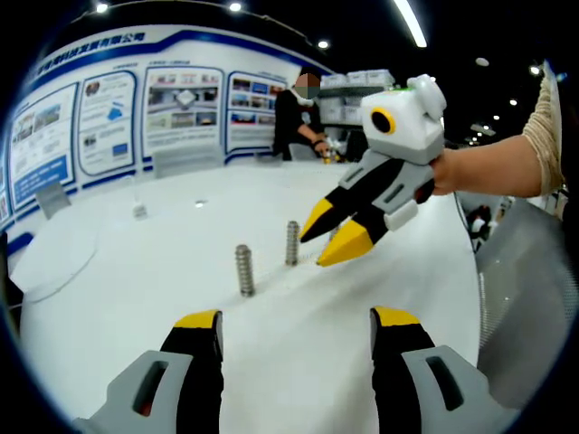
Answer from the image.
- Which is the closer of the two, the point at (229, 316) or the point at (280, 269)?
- Closer: the point at (229, 316)
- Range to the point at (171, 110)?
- 147.4 cm from the camera.
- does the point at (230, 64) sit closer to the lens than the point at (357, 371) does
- No
